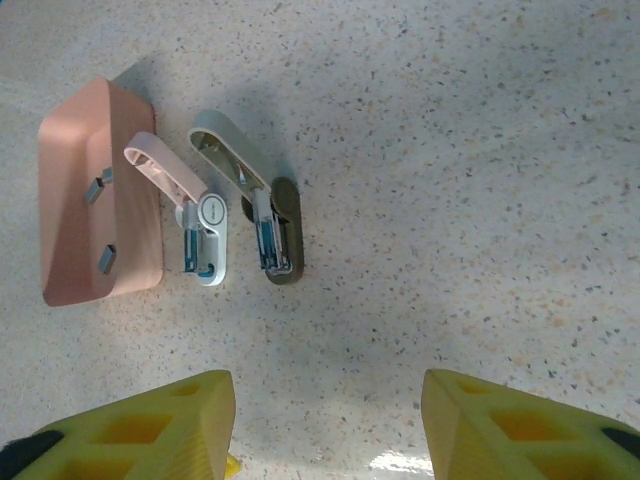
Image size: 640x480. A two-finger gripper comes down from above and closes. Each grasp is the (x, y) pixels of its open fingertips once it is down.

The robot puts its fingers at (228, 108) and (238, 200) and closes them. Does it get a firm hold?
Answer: Yes

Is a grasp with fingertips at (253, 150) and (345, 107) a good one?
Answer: No

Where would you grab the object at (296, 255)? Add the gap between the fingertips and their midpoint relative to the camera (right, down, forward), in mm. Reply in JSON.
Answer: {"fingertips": [[243, 235], [301, 200]], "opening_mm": 51, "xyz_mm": [-32, -16, 247]}

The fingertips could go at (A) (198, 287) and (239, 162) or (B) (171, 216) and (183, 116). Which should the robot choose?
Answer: B

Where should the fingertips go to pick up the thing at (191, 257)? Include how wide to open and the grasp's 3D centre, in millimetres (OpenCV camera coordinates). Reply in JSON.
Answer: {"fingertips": [[176, 271], [213, 151]], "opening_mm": 90, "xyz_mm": [-89, -22, 273]}

